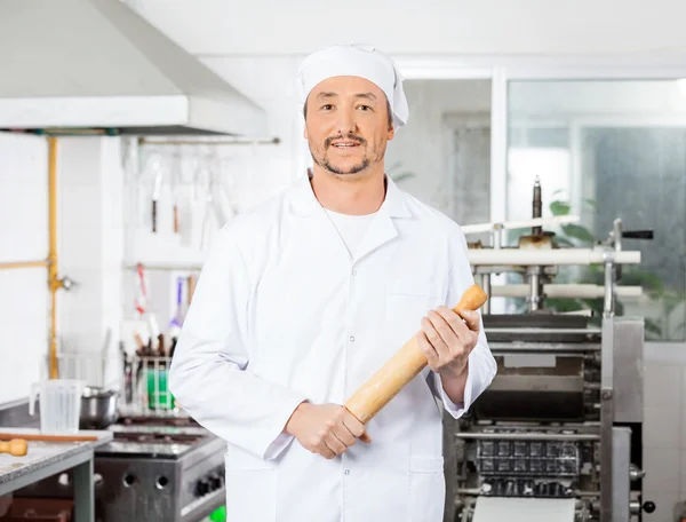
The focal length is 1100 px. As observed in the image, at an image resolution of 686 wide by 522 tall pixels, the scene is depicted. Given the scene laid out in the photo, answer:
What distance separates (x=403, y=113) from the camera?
2.11 meters

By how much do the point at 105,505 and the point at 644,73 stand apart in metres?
2.55

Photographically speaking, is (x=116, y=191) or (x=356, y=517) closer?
(x=356, y=517)

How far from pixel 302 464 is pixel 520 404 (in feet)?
4.29

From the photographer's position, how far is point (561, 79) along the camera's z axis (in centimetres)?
429

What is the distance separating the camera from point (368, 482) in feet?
6.29

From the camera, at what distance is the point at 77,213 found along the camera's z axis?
4.24 metres

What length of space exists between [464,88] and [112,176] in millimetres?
1429

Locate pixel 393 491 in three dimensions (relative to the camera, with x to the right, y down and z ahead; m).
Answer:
(0.09, 0.40, 1.93)

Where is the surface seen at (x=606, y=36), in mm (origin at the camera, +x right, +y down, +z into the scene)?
(1008, -860, 4199)

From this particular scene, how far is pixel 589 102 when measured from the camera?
4.31 meters

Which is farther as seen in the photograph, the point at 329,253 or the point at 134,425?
the point at 134,425

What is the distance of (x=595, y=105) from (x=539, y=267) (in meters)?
1.06

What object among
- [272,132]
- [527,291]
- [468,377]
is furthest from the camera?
[272,132]

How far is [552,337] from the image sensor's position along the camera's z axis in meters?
3.08

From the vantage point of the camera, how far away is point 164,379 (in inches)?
161

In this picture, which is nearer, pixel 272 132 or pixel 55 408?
pixel 55 408

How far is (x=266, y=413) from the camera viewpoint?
6.07 ft

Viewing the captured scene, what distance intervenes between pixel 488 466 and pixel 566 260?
0.68 metres

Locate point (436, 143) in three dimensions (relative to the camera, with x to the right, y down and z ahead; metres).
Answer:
(0.37, -0.46, 4.35)

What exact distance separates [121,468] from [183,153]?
4.86 feet

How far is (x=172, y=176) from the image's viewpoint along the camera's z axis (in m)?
4.36

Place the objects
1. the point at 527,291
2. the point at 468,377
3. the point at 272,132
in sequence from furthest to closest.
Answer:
the point at 272,132 > the point at 527,291 > the point at 468,377
